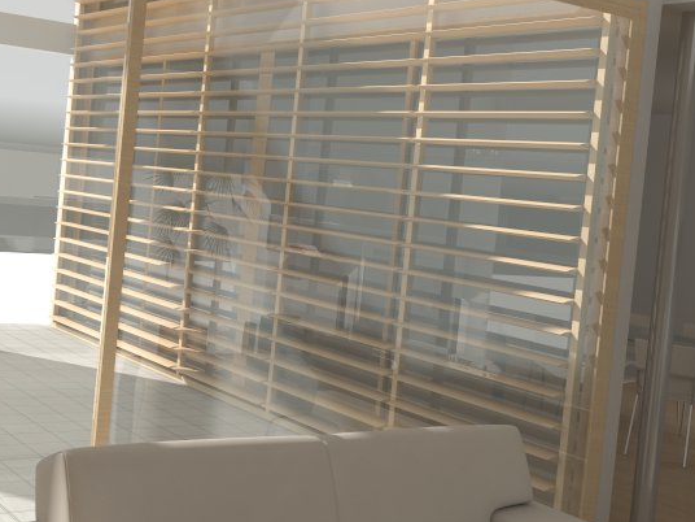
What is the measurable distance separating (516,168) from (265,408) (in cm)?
161

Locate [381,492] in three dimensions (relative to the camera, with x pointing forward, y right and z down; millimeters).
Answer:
(3814, 113, 761)

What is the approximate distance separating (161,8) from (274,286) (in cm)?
115

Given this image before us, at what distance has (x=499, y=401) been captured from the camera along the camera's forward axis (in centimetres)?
529

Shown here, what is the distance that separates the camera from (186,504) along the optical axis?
3.41 metres

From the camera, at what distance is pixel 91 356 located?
4.15 m

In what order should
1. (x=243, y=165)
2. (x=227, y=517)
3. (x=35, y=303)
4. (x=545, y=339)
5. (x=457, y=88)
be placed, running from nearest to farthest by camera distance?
(x=227, y=517), (x=35, y=303), (x=243, y=165), (x=457, y=88), (x=545, y=339)

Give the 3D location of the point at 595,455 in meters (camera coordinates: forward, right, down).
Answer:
(5.70, 1.22, 0.95)

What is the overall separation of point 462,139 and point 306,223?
869 millimetres

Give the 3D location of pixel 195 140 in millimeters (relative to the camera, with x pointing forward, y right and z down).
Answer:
(4263, -567, -447)

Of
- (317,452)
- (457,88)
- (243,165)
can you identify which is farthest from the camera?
(457,88)

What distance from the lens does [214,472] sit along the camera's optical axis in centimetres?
349

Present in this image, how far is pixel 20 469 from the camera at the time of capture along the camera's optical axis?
13.3ft

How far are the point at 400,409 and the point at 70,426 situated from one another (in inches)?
57.9

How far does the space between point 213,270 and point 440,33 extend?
144 centimetres

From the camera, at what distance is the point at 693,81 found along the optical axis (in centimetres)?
574

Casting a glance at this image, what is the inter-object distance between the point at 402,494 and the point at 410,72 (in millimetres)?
1828

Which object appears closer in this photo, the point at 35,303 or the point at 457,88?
the point at 35,303

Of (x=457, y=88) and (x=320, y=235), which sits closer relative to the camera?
(x=320, y=235)

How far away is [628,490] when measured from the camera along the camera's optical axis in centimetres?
701

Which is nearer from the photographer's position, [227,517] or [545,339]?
[227,517]

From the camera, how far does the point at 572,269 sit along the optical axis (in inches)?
215

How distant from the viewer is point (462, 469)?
159 inches
